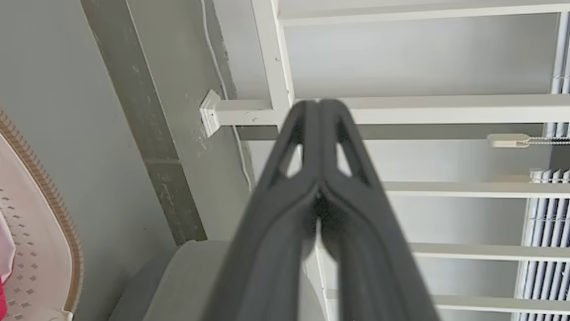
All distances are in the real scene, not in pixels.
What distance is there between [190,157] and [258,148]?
34.2 cm

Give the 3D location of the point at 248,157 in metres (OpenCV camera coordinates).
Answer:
(-0.091, -0.012, 1.282)

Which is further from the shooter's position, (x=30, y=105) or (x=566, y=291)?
(x=566, y=291)

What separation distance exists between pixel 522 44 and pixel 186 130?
2.337 feet

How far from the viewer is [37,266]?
20.90 inches

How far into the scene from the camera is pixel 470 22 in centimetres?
97.8

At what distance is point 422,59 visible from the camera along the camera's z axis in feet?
3.474

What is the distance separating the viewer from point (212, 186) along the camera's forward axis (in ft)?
3.411

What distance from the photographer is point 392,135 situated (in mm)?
1164

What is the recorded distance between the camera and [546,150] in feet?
3.341

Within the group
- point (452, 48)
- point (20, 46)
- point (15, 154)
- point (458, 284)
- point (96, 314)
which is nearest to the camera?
point (15, 154)

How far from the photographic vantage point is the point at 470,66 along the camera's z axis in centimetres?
104.4

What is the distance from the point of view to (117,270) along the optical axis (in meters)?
0.844

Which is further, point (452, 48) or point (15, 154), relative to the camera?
point (452, 48)

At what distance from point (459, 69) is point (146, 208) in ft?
2.357

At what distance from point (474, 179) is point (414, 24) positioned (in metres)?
0.426

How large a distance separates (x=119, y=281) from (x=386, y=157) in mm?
676

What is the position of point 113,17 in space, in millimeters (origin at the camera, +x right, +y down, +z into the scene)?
(-261, -218, 724)

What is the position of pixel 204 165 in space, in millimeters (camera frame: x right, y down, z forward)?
(-162, 9, 1007)

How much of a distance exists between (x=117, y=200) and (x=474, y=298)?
90.5 centimetres

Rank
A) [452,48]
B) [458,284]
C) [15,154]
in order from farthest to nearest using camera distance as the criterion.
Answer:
1. [458,284]
2. [452,48]
3. [15,154]

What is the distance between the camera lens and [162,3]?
0.810m

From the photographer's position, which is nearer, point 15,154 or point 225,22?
point 15,154
